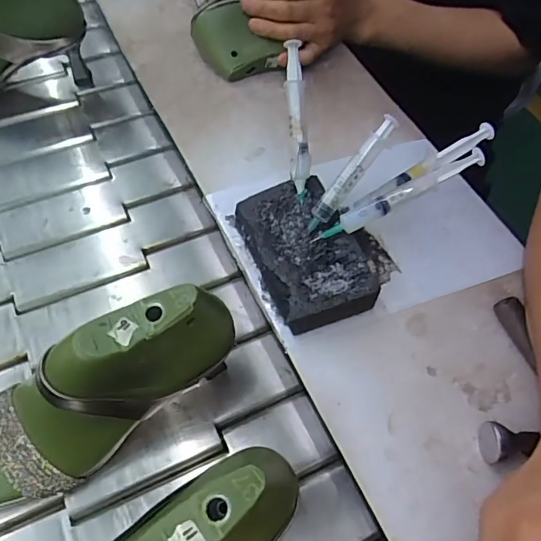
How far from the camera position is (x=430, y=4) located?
1.967ft

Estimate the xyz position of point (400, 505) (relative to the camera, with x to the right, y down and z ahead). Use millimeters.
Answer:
(88, 160, 323)

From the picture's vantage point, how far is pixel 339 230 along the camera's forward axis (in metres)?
0.397

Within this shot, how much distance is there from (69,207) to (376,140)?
0.326 metres

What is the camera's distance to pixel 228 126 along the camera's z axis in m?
0.503

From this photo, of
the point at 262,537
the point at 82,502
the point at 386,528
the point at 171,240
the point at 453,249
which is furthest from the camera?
the point at 171,240

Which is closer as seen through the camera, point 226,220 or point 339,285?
point 339,285

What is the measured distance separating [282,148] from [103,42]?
0.371 meters

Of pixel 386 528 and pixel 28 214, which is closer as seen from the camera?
pixel 386 528

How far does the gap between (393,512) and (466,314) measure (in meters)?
0.176

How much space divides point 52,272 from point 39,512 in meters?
0.212

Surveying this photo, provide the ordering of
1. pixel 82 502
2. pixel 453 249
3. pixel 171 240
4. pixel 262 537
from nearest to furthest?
pixel 262 537, pixel 82 502, pixel 453 249, pixel 171 240

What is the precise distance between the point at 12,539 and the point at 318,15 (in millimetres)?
568

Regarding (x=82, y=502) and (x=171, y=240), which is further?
(x=171, y=240)

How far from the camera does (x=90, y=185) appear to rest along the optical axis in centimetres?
52.4

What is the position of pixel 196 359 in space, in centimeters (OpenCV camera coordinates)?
(-5.3, 6.4, 34.1)

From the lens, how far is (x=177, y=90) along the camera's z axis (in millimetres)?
530

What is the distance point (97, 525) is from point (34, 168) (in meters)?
0.375

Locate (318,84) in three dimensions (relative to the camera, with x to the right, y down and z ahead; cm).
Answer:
(5.5, -21.3, 54.5)

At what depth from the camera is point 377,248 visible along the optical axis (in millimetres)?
436

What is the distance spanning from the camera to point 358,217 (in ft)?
1.273

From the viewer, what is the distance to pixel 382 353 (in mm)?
383

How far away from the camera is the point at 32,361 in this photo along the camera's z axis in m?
0.420
